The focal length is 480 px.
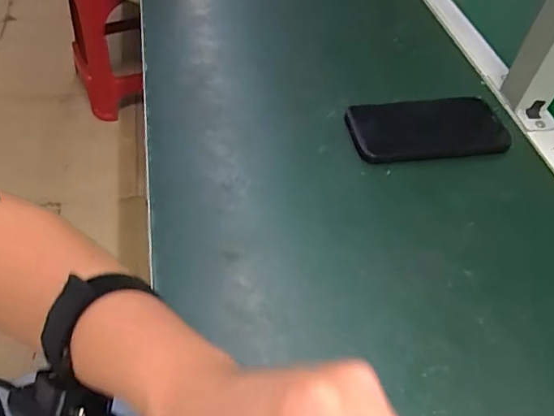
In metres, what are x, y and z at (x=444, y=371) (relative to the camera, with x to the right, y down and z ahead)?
(0.119, 0.116, 0.346)

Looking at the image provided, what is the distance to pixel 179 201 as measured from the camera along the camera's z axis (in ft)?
1.392

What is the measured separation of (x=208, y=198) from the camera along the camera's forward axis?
1.411 ft

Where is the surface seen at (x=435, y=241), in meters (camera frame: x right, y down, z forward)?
(0.134, 0.028, 0.412)

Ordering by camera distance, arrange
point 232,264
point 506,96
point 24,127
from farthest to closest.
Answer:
point 24,127
point 506,96
point 232,264

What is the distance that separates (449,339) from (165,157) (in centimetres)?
29.5

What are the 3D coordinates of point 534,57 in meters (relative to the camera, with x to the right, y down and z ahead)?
(0.262, -0.153, 0.497)

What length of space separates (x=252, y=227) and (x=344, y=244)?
79 mm

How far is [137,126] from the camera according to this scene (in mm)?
1588

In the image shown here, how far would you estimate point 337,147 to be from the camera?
1.557ft

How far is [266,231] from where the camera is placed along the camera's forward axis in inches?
16.15

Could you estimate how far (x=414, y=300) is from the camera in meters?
0.381

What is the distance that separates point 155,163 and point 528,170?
365mm

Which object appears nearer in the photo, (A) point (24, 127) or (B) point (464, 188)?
(B) point (464, 188)

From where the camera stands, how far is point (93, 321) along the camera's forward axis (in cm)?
24.9

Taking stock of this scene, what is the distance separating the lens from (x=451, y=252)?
16.10 inches

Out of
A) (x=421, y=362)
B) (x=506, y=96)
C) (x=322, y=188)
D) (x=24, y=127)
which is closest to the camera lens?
(x=421, y=362)

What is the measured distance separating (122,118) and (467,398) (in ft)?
4.893

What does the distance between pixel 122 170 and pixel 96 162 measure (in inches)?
4.53

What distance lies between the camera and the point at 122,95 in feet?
5.195

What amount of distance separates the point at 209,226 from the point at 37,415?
0.192 metres

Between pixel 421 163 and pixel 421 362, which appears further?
pixel 421 163
